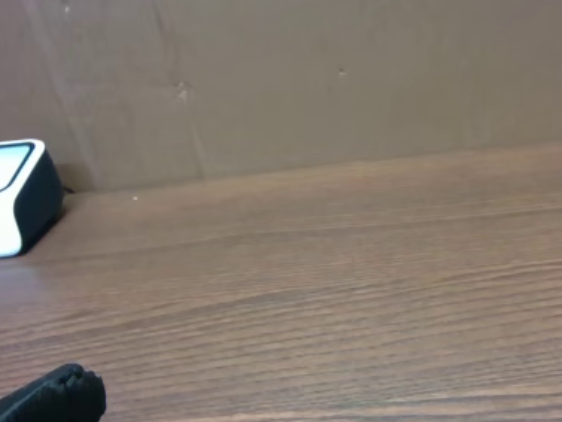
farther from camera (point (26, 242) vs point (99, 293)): Point (26, 242)
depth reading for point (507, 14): 52 centimeters
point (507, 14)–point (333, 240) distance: 33 centimeters
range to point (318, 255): 44 centimeters
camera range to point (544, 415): 26 centimeters
